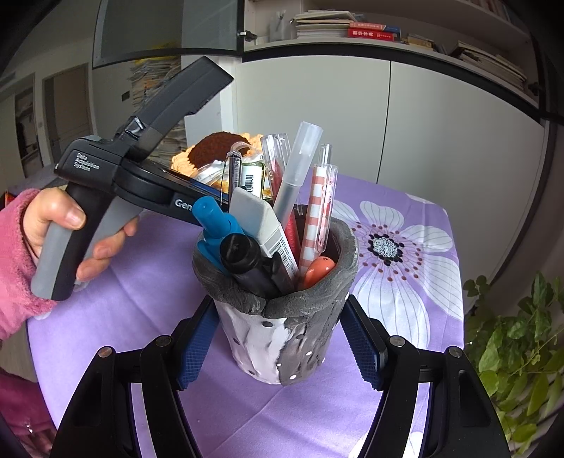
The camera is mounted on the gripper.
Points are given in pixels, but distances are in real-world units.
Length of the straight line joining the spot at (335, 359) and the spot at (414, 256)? about 166mm
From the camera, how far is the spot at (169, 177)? about 102mm
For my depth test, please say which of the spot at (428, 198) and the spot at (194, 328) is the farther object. the spot at (428, 198)
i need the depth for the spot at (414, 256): about 227mm
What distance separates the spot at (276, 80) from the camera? about 550mm
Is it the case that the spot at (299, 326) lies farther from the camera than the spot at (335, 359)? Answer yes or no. no
